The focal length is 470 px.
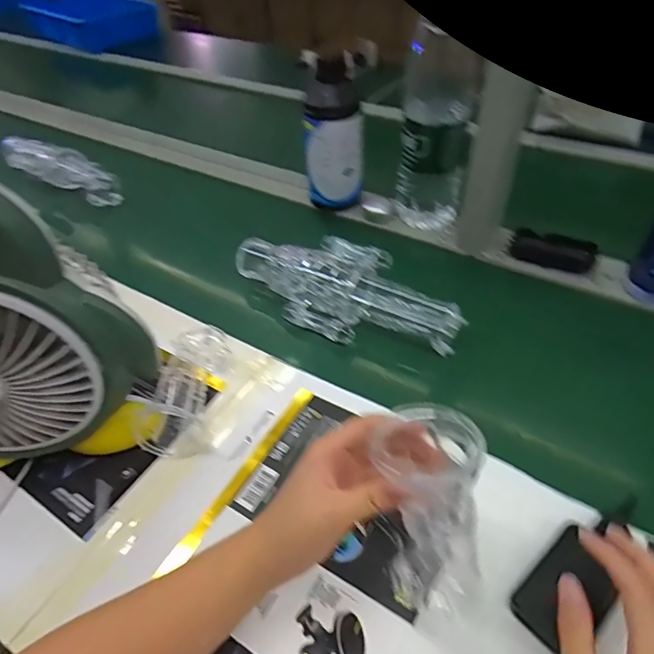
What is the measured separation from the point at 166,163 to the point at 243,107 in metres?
0.956

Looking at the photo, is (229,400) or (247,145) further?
(247,145)

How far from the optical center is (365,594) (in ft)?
1.221

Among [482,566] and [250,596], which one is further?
[482,566]

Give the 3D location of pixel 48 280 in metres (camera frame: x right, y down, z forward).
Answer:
(-0.215, -0.036, 0.362)

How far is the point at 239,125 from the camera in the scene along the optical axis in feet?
6.853

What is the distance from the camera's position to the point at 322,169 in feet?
2.318

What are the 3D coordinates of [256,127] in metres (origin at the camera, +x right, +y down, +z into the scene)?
(-0.319, -0.900, 2.118)

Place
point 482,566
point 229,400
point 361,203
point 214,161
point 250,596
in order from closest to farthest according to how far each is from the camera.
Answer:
point 250,596 → point 482,566 → point 229,400 → point 361,203 → point 214,161

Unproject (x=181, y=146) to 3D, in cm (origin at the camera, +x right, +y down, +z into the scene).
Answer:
(-37.4, -46.4, 120.5)

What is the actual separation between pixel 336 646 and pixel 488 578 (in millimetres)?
127

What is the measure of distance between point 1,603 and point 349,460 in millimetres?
306

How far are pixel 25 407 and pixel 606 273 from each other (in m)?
0.681

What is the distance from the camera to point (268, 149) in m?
2.199

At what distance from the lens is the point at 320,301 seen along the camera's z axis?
59.2 centimetres

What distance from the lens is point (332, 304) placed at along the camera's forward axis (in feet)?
1.903

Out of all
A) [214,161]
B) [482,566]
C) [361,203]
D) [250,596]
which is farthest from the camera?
[214,161]

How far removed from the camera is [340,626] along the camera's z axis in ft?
1.173

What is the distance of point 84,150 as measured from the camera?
47.14 inches

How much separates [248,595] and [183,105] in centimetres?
202.0

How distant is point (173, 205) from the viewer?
1.306m

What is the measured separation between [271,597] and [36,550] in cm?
21.0

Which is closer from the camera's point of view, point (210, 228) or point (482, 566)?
point (482, 566)
